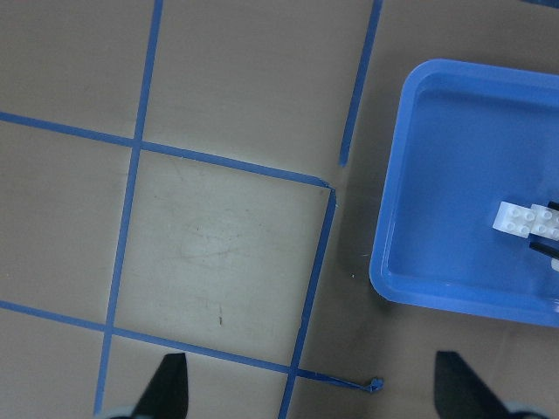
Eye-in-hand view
side shift to align with the blocks:
right: 0.26 m
the tray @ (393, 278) distance from fingertips:
0.34 m
measured depth of the blocks:
0.44 m
